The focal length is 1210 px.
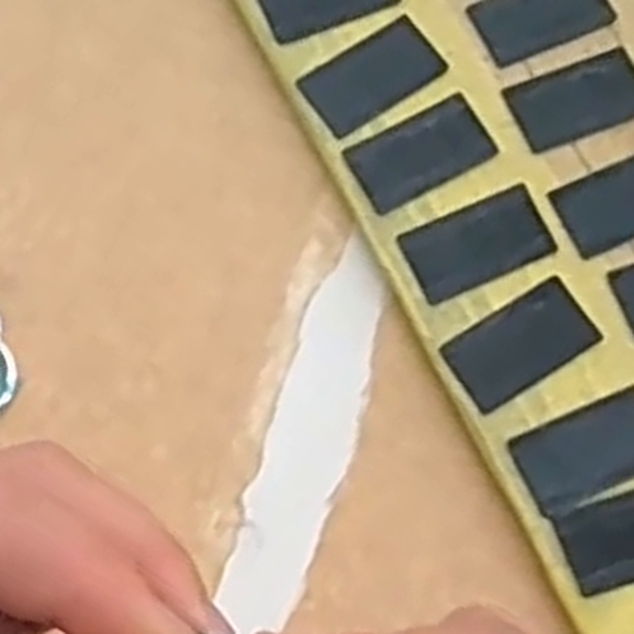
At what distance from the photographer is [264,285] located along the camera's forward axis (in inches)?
14.31

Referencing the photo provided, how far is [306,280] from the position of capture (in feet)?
1.193

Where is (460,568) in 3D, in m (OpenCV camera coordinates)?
(0.039, 0.070, 0.339)

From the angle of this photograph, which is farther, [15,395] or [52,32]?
[52,32]

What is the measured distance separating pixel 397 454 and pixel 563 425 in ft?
0.156

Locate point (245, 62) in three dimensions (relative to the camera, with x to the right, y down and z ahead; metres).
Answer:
(-0.023, -0.081, 0.382)

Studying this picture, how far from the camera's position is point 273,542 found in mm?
338

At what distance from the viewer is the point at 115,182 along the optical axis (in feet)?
1.213

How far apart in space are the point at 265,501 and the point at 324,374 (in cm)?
4.1

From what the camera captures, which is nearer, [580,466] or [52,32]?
[580,466]

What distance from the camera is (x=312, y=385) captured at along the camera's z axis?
35.3cm

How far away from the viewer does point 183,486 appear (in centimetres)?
33.9

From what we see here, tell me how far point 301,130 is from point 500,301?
8.1cm

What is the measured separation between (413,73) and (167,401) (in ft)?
0.420

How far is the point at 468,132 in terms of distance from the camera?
373 mm

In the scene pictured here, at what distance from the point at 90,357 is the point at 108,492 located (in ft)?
0.438

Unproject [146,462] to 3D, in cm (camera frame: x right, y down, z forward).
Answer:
(-4.9, 4.1, 34.1)

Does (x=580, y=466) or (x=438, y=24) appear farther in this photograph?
(x=438, y=24)

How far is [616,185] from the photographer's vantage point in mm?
374

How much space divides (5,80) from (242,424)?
135 mm

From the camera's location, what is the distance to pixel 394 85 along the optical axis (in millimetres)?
377
